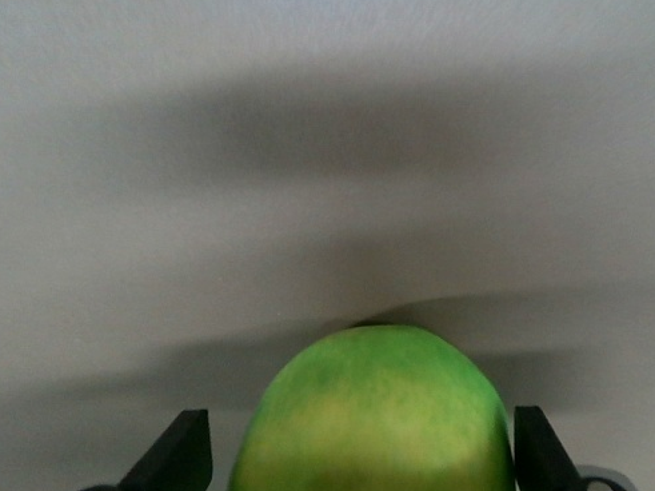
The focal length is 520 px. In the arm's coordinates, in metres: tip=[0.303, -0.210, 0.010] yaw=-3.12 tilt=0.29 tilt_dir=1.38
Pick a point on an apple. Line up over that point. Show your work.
Apple: pixel (374, 434)
Going straight down, the gripper lands at: (368, 381)
Error right in the picture ≈ 0.008 m
Error up in the picture ≈ 0.025 m, after correcting for the viewing angle (in raw pixels, the point is below the landing spot)
Picture right, in the arm's axes = (cos(yaw), sin(yaw)) = (cos(-3.12), sin(-3.12)) = (-1.000, -0.022)
Picture up, in the arm's axes = (-sin(yaw), cos(yaw)) = (0.022, -1.000)
Move = error right × picture right + error up × picture up = 0.008 × (-1.000, -0.022) + 0.025 × (0.022, -1.000) = (-0.007, -0.025) m
New position = tip + move = (0.303, -0.210) + (-0.007, -0.025) = (0.296, -0.235) m
Distance to move = √((-0.007)² + (-0.025)²) = 0.026 m
Lined up before moving (within 0.02 m)? 0.026 ≥ 0.02, so no
